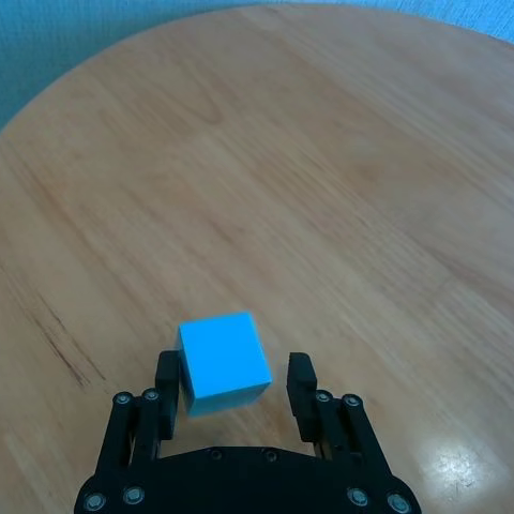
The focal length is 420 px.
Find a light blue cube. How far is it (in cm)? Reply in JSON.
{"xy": [226, 369], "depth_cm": 15.7}
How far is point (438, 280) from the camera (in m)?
0.233
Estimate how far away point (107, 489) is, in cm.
9.9
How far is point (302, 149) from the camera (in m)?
0.275
